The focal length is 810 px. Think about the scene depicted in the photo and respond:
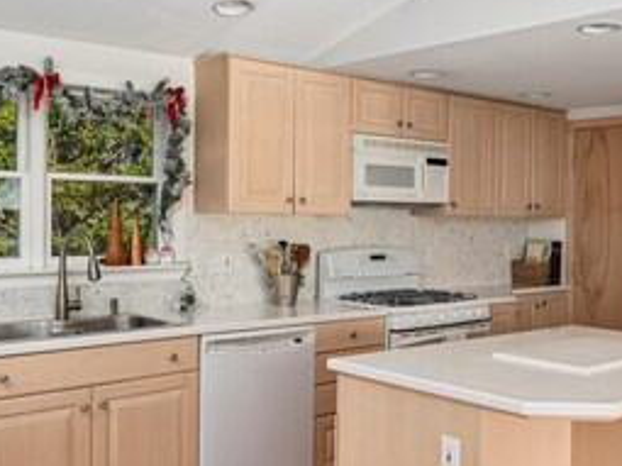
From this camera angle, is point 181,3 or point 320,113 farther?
point 320,113

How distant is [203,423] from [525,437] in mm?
1680

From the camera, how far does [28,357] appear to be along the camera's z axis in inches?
124

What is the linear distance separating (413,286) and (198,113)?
1.78m

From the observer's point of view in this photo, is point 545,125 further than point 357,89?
Yes

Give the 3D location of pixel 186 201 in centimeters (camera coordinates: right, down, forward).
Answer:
(-61, -16, 420)

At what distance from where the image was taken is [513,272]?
5.65 m

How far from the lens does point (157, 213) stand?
416cm

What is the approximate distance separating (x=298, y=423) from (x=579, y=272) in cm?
266

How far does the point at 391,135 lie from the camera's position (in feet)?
15.0

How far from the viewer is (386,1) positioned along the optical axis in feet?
12.0

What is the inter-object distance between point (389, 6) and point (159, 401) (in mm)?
1994

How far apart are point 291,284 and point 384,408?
1.97 m

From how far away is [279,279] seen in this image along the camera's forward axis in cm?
432

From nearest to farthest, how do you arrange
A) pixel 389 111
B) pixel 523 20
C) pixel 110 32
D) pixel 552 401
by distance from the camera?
pixel 552 401 → pixel 523 20 → pixel 110 32 → pixel 389 111

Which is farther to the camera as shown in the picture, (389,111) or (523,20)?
(389,111)

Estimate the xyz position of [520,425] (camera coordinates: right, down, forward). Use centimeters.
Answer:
(60, 55, 227)

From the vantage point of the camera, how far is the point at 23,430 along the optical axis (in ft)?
10.3

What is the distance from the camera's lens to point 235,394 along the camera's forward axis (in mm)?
3651

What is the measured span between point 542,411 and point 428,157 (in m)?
2.94

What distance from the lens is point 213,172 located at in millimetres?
4046

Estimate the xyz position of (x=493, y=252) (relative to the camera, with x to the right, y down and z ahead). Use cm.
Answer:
(130, 14, 562)

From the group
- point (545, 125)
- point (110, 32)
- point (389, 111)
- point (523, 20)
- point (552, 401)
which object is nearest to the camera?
point (552, 401)
